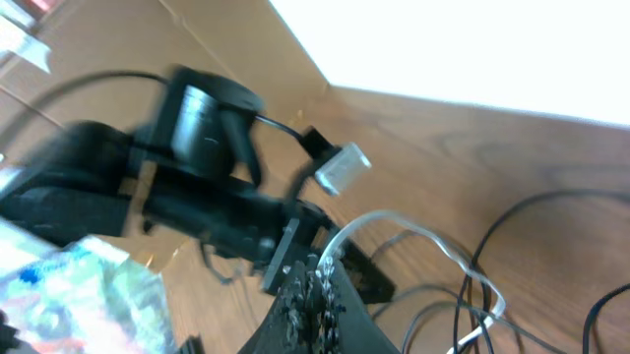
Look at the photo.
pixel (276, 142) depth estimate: 103.4 centimeters
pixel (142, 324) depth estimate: 102.3 centimeters
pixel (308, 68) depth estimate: 100.0 centimeters
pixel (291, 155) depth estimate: 92.2 centimeters
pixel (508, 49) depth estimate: 47.1 centimeters
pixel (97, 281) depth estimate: 91.3 centimeters
